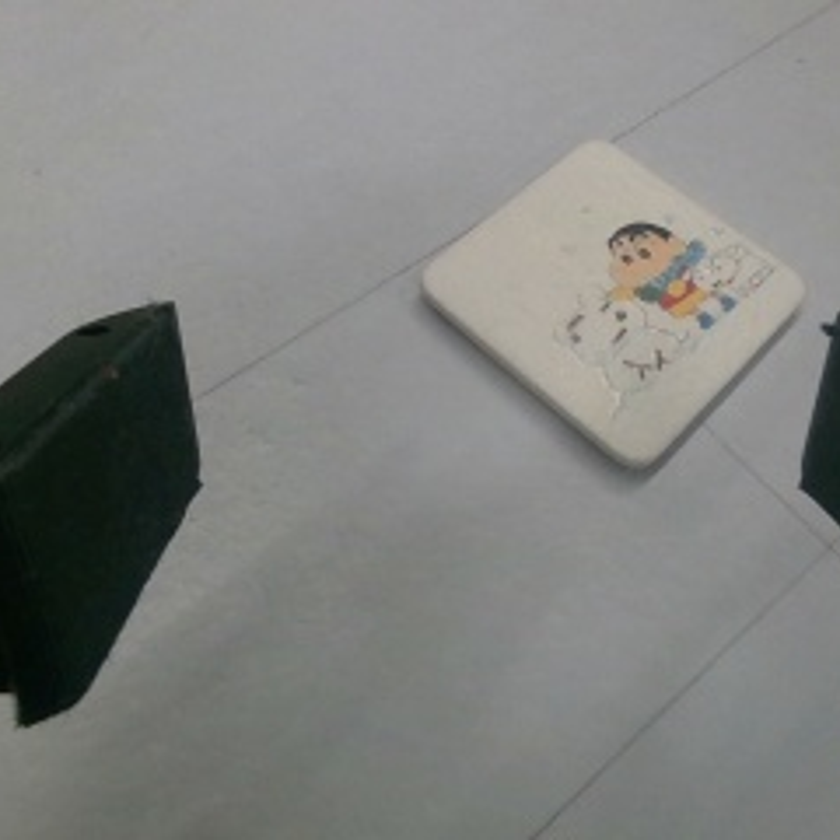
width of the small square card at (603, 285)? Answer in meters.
0.056 meters
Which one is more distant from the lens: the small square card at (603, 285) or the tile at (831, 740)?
The small square card
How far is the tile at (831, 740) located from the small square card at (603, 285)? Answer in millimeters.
88 millimeters
